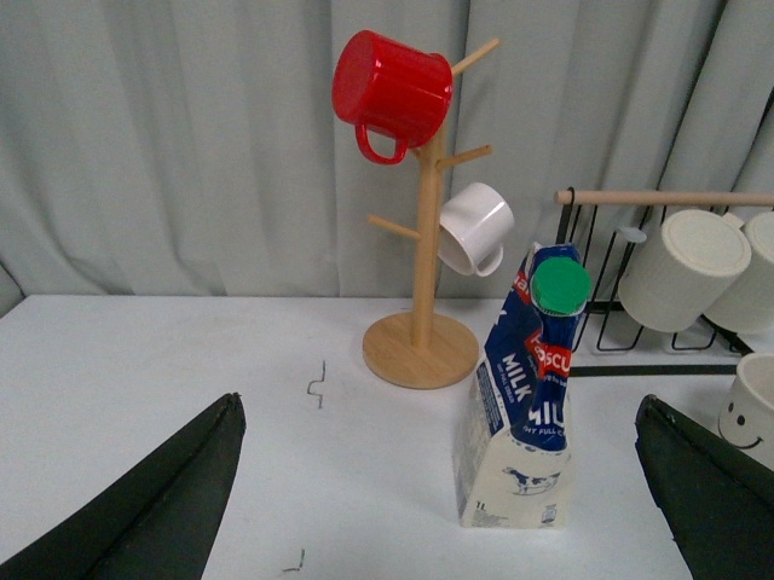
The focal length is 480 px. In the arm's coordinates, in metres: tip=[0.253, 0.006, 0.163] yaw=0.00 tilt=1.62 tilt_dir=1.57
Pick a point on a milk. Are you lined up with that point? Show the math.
Milk: at (526, 399)
Going straight down, the gripper lands: below the picture
Gap right in the picture ~ 0.077 m
Gap up in the picture ~ 0.139 m
Picture right, in the arm's axes = (cos(yaw), sin(yaw)) = (cos(0.00), sin(0.00)) = (1.000, 0.000)
Picture up, in the arm's axes = (-sin(yaw), cos(yaw)) = (0.000, 1.000)
Move = gap right * picture right + gap up * picture up = 0.077 * (1.000, 0.000) + 0.139 * (0.000, 1.000) = (0.077, 0.139) m
New position = tip + move = (0.253, 0.006) + (0.077, 0.139) = (0.330, 0.145) m
Distance to move = sqrt(0.077**2 + 0.139**2) = 0.159 m
Lined up (within 0.02 m)? 0.159 >= 0.02, so no
